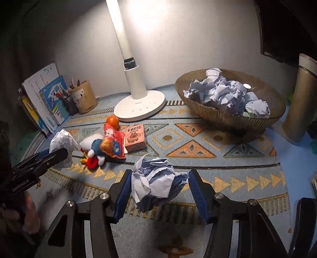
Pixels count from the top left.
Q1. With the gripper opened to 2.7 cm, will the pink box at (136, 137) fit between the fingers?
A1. No

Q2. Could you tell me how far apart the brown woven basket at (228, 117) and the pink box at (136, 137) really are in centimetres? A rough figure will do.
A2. About 17 cm

